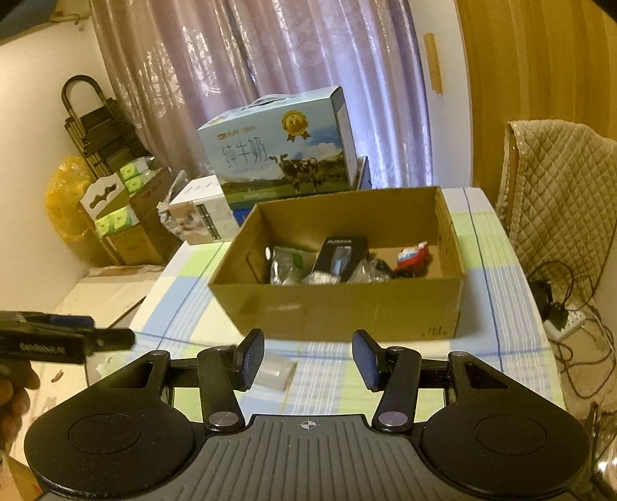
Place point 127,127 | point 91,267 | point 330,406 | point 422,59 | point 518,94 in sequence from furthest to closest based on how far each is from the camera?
point 127,127 → point 91,267 → point 422,59 → point 518,94 → point 330,406

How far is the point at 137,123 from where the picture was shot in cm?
158.2

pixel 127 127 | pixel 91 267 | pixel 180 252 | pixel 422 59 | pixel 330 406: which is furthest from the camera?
pixel 127 127

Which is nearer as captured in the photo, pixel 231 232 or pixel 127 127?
pixel 231 232

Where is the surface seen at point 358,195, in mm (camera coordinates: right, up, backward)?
(84, 121, -474)

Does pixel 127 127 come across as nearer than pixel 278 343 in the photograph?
No

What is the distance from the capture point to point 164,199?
1.222 metres

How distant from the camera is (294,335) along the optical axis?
425 mm

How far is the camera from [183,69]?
1265 millimetres

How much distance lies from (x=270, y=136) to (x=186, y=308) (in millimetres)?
380

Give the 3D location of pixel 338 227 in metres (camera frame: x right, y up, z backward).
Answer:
(0.054, 0.073, -0.528)

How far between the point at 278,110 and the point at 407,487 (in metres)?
0.510

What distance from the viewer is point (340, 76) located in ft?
3.912

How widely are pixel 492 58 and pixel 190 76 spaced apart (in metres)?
1.542

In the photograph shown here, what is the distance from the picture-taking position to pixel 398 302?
328 mm

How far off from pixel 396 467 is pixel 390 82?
1.456 meters

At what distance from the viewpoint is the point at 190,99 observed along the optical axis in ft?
4.602

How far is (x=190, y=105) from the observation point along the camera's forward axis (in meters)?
1.435

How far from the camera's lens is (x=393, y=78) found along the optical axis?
1097 millimetres

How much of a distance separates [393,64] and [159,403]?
1445 mm

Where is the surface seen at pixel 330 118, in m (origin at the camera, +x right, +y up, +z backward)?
(0.035, 0.244, -0.430)

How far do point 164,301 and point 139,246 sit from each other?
81.8 cm
